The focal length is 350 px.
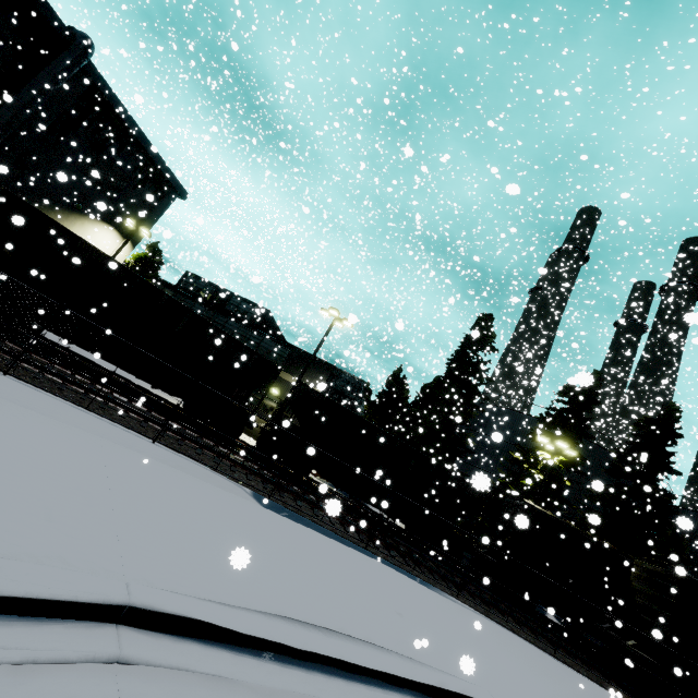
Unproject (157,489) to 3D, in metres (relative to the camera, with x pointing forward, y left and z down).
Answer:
(6.76, 3.71, 2.71)

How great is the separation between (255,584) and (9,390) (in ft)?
23.7

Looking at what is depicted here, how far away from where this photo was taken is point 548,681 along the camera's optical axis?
8969 mm

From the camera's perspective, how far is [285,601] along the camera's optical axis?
5.34m

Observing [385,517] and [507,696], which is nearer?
[507,696]

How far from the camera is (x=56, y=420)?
721 cm

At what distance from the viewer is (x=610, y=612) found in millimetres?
19266

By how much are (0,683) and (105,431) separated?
7388mm

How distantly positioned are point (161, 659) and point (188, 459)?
313 inches

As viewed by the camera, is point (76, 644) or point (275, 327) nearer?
point (76, 644)

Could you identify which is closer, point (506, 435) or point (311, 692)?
point (311, 692)

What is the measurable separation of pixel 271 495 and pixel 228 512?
4.02 meters

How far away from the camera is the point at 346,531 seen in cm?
1285

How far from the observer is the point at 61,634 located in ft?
9.96

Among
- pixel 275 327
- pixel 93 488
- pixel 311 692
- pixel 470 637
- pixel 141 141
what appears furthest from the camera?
pixel 275 327

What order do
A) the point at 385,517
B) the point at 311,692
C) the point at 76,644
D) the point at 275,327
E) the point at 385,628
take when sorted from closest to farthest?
1. the point at 76,644
2. the point at 311,692
3. the point at 385,628
4. the point at 385,517
5. the point at 275,327

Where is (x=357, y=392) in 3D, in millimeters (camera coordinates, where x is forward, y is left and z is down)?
(38031, -891, 4694)

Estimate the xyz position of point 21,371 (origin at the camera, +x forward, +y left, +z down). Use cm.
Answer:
(944, 886, 60)

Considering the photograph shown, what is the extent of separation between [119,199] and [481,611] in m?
36.2

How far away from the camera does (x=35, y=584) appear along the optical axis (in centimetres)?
309

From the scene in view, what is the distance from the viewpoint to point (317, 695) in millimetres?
4105

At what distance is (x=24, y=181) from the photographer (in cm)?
2312

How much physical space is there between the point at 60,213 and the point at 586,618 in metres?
40.9
